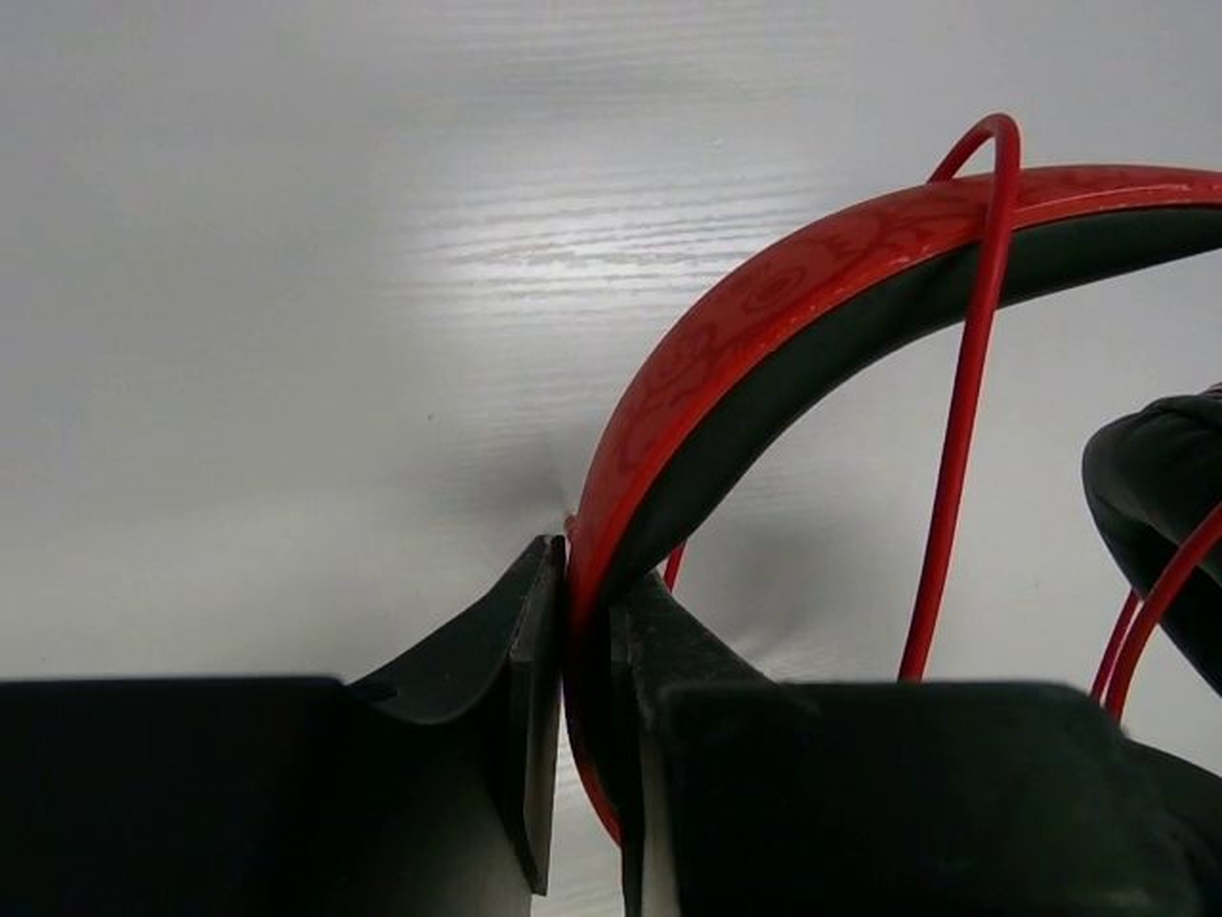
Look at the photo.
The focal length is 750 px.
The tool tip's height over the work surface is 102 millimeters.
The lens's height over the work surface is 247 millimeters.
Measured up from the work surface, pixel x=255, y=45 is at 0 millimeters.
